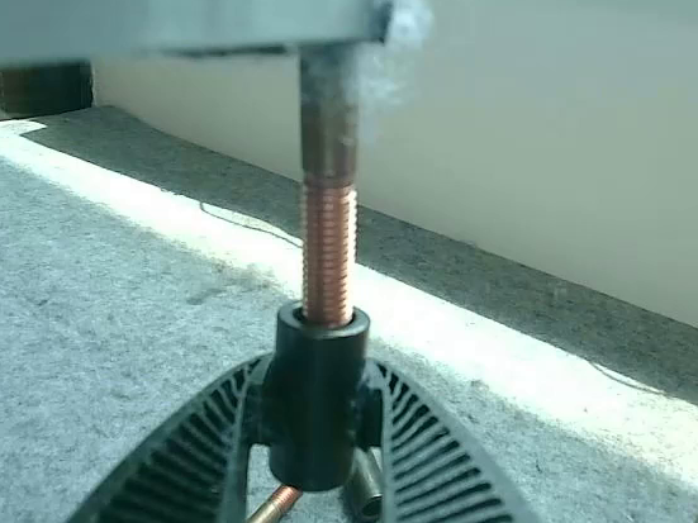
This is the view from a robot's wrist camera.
Question: Report the depth value at the spot at pixel (501, 95). In cm, please.
Answer: Around 45.3 cm.

Question: Report the depth value at the black sleeve at (314, 393). In cm, please.
Answer: Around 10.8 cm.

Question: Report the depth value at the loose sleeve at (365, 500). In cm, please.
Answer: Around 24.7 cm.

